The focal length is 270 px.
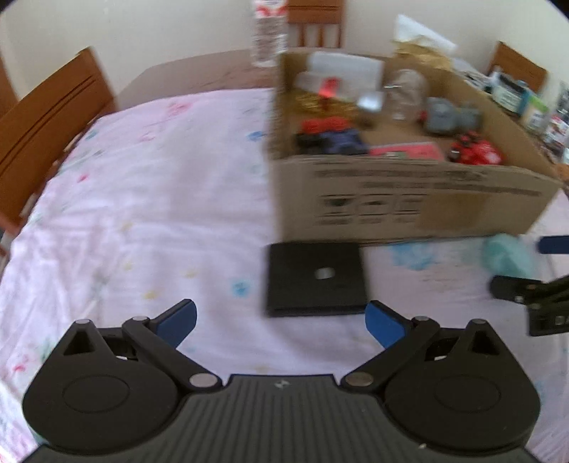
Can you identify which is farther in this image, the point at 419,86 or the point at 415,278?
the point at 419,86

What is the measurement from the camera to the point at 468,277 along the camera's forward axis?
167 millimetres

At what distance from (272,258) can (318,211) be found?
0.145 feet

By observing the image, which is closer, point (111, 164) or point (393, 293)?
point (393, 293)

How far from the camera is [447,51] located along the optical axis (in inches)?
13.45

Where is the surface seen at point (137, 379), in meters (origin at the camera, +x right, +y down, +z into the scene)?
(-0.037, 0.036, 0.054)

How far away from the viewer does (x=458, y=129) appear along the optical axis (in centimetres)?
23.3

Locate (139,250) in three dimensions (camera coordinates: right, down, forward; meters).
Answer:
(-0.111, 0.009, 0.187)

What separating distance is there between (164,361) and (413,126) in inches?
12.26

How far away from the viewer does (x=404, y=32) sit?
0.370m

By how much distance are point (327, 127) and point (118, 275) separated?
0.663 ft

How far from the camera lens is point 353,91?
0.231 m

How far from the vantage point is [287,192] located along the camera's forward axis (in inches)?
5.65

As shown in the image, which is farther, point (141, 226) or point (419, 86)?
point (419, 86)

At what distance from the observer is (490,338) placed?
0.066 metres

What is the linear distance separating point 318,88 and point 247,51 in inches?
16.10

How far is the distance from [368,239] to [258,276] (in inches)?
3.18

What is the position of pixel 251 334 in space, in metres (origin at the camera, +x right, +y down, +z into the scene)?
(-0.018, 0.058, 0.153)

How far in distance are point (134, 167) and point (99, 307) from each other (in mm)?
159

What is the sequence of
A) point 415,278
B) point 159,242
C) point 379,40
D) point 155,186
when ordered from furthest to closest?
point 379,40, point 155,186, point 159,242, point 415,278

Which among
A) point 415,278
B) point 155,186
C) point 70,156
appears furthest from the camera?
point 70,156

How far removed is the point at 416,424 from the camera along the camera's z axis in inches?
1.59

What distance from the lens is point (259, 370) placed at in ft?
0.459
